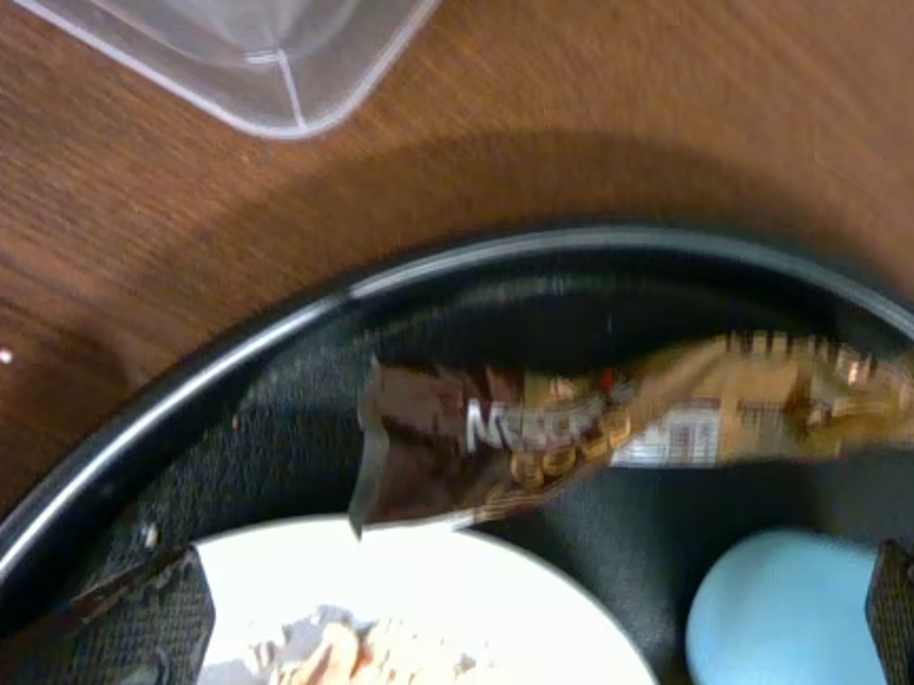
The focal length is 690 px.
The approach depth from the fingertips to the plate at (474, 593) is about 59mm.
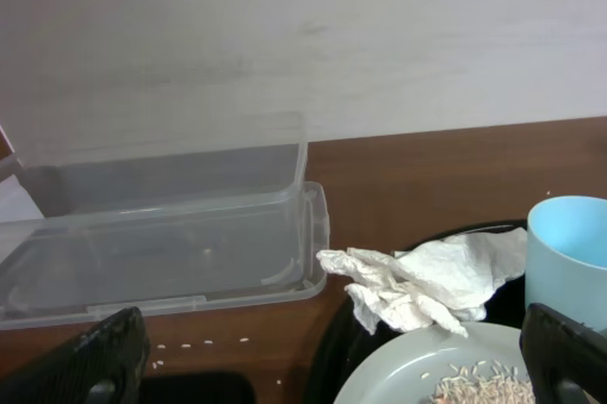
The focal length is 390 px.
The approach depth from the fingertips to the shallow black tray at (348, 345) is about 130mm.
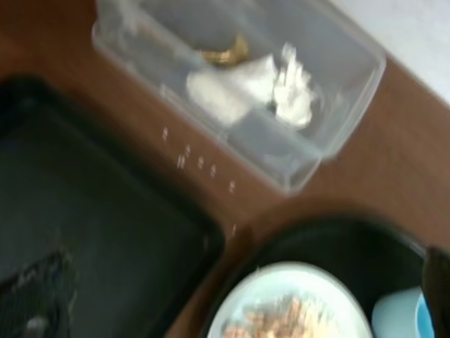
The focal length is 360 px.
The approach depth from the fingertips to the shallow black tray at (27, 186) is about 217mm.
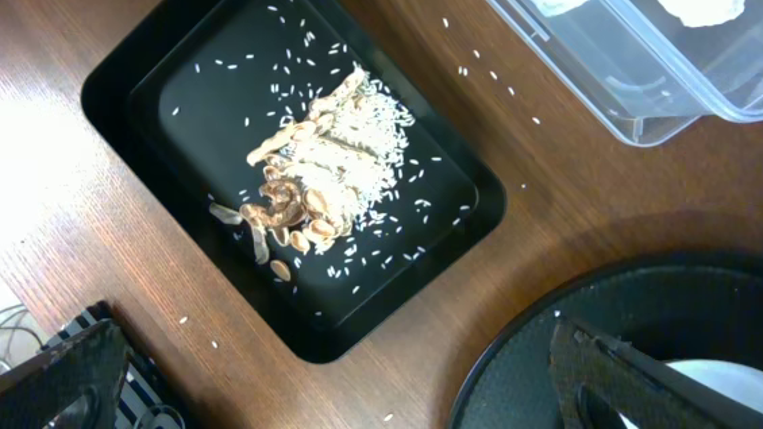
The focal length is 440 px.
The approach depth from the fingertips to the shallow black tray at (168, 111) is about 268mm.
